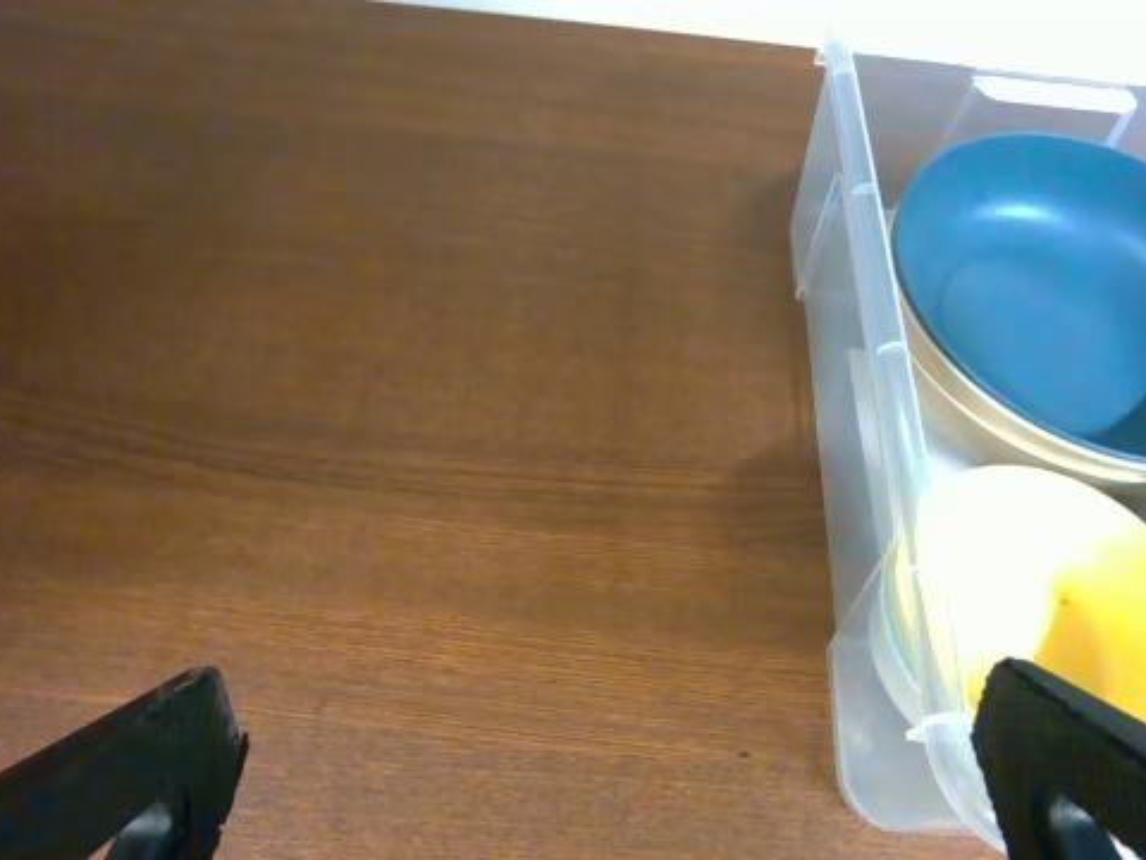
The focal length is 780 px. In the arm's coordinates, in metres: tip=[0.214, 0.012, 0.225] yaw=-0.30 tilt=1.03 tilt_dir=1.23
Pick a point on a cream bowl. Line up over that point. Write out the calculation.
Cream bowl: pixel (996, 435)
Going straight down, the gripper lands at: (567, 856)
Gap right in the picture ~ 0.182 m
Gap up in the picture ~ 0.163 m
Picture right, in the arm's axes = (cos(yaw), sin(yaw)) = (cos(-0.30), sin(-0.30)) = (0.955, -0.296)
Picture up, in the arm's axes = (-sin(yaw), cos(yaw)) = (0.296, 0.955)
Move = gap right * picture right + gap up * picture up = 0.182 * (0.955, -0.296) + 0.163 * (0.296, 0.955) = (0.222, 0.102) m
Goal = tip + move = (0.214, 0.012) + (0.222, 0.102) = (0.436, 0.114) m
Length of the move = sqrt(0.222**2 + 0.102**2) = 0.244 m
Lined up to begin with (within 0.02 m)? 0.244 >= 0.02, so no
